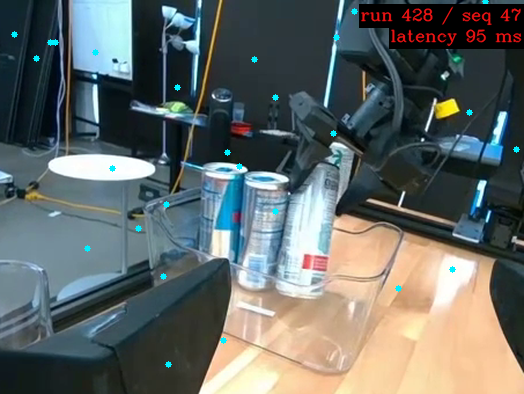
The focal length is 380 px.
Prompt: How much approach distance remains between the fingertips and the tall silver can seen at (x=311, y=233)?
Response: 25.7 cm

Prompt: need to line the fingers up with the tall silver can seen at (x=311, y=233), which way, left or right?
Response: left

